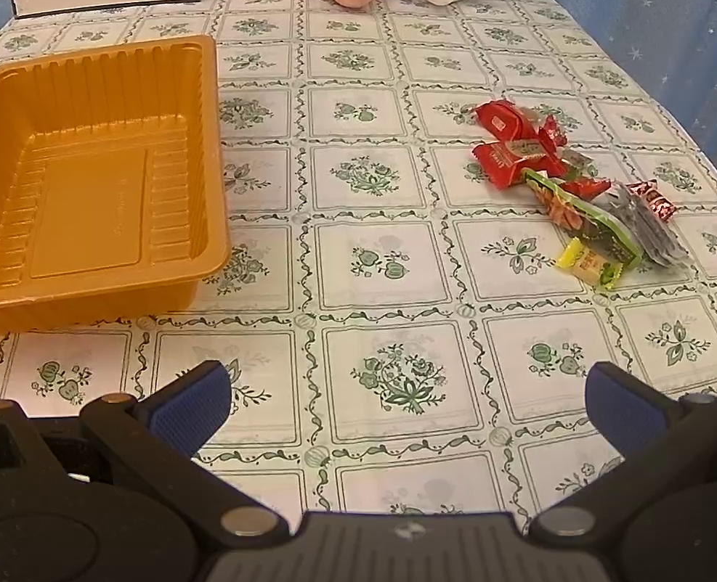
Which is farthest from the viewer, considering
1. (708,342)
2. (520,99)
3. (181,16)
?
(181,16)

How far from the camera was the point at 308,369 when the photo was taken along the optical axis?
31.5cm

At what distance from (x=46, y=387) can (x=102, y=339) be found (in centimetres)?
4.8

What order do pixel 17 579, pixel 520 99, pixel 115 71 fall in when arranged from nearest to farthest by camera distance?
pixel 17 579 → pixel 115 71 → pixel 520 99

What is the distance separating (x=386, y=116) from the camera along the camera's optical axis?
47.2cm

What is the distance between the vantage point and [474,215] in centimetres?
40.2

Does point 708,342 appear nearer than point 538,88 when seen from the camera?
Yes

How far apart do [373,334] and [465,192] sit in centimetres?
15.3

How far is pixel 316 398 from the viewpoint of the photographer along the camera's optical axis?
305 mm

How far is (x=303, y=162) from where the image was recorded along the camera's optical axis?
42.8 cm

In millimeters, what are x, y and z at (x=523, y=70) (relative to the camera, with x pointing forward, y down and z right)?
(547, -243, 181)

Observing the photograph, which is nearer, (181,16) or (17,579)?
(17,579)

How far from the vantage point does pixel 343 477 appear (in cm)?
27.7

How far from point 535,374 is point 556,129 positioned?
0.821 feet

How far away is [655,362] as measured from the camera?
1.077 feet

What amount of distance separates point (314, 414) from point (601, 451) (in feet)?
0.55

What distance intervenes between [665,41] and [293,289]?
93.9 centimetres

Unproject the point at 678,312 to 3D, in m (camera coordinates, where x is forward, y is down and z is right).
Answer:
(0.356, 0.021, 0.237)

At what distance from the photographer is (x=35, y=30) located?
545mm

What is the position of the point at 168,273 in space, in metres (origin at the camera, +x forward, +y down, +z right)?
(0.264, -0.007, -0.097)

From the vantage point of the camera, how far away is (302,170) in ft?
1.38

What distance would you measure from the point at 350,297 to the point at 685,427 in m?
0.28

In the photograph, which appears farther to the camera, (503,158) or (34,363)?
(503,158)
